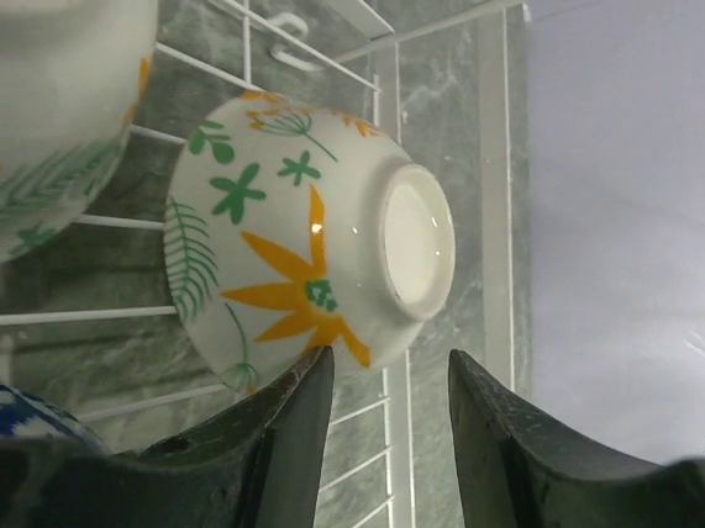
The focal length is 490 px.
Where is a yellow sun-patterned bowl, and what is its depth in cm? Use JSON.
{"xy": [311, 239], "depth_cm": 14.0}
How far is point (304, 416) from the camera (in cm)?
9.2
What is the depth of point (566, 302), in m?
0.678
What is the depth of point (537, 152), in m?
0.688
